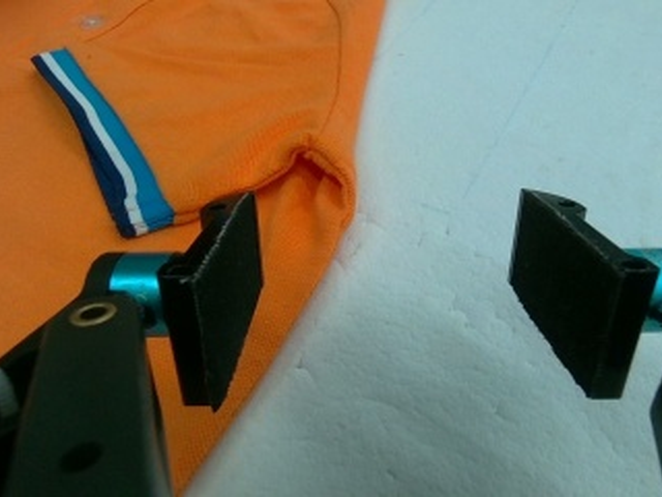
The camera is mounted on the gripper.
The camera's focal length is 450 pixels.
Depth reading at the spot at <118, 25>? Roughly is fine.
251 mm
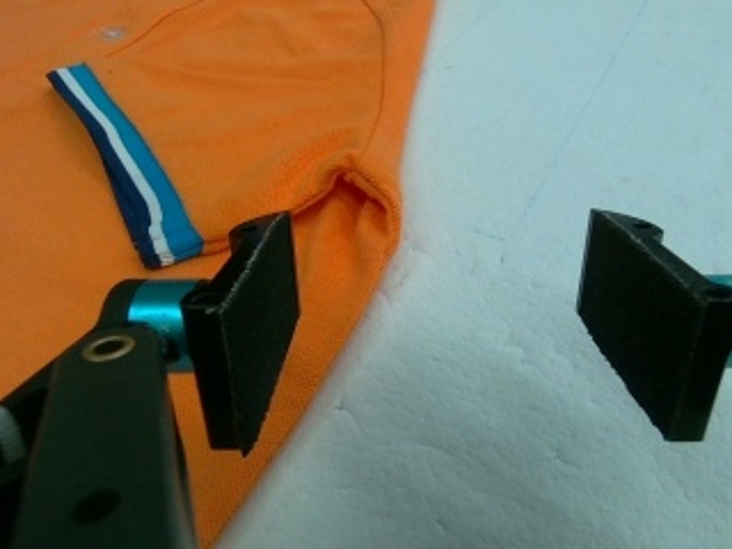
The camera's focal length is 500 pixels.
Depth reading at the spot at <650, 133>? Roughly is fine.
176 mm
